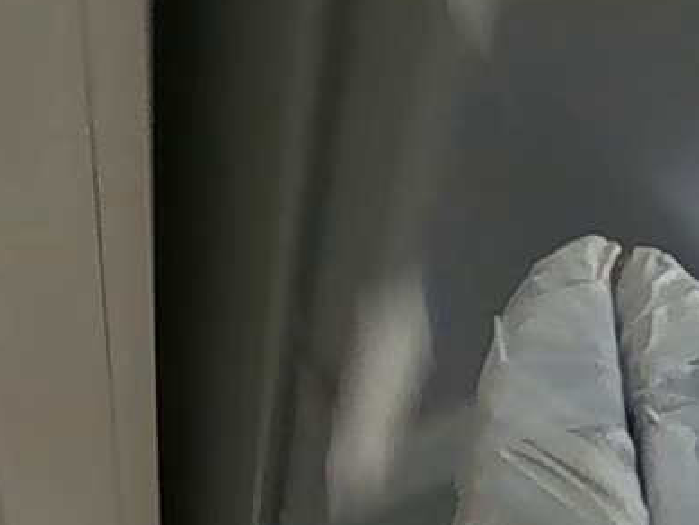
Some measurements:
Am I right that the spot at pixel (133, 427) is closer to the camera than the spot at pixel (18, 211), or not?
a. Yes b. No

b.

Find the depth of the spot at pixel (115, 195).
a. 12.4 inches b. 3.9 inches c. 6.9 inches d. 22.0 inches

a.

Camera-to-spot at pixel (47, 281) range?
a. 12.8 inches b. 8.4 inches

a.

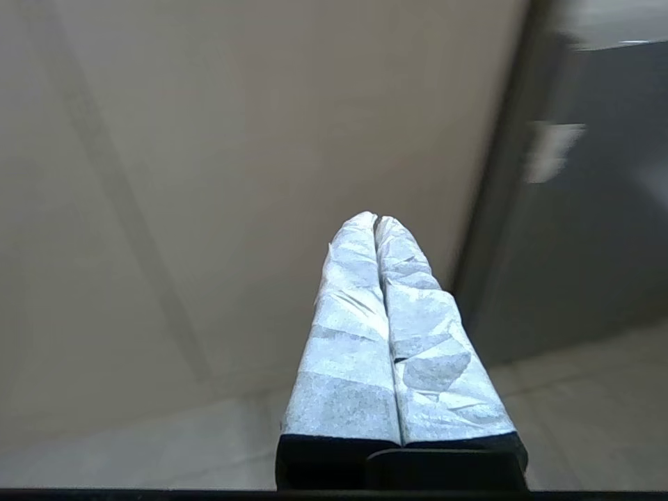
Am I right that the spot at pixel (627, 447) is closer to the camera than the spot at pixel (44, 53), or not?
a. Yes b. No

b.

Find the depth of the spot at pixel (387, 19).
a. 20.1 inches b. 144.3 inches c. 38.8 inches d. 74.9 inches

a.

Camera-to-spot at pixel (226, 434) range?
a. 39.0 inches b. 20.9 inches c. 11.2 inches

a.

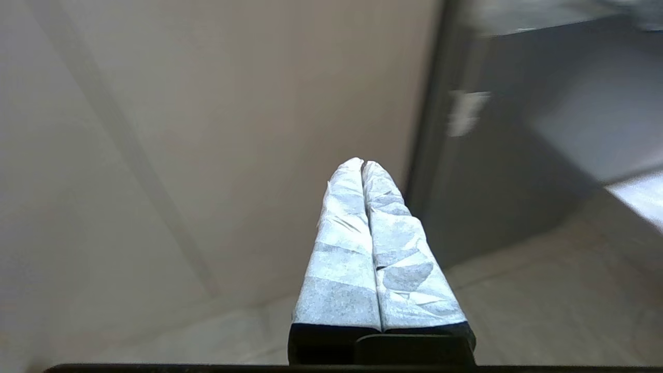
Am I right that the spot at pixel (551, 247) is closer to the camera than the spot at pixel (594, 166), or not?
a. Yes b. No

b.

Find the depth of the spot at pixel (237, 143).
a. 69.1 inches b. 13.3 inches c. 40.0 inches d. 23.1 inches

d.

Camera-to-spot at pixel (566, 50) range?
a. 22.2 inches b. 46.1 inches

a.

